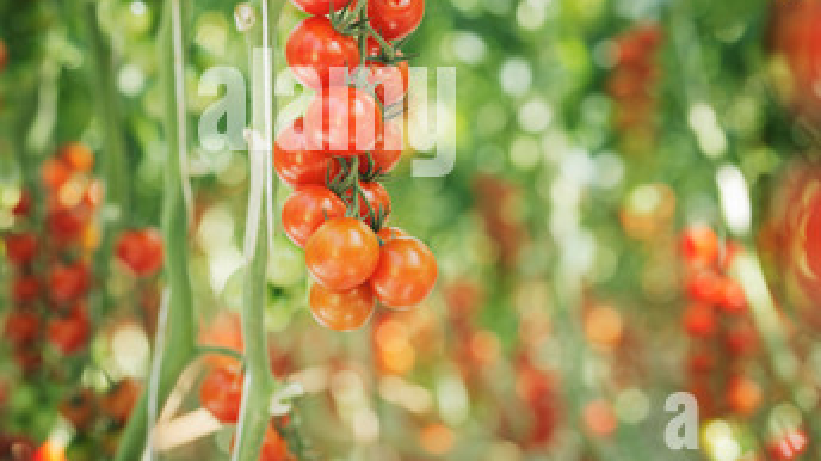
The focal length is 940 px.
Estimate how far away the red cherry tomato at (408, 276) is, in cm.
51.8
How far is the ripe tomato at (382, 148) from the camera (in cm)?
54.2
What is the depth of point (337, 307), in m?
0.532
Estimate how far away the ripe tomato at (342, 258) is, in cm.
50.0
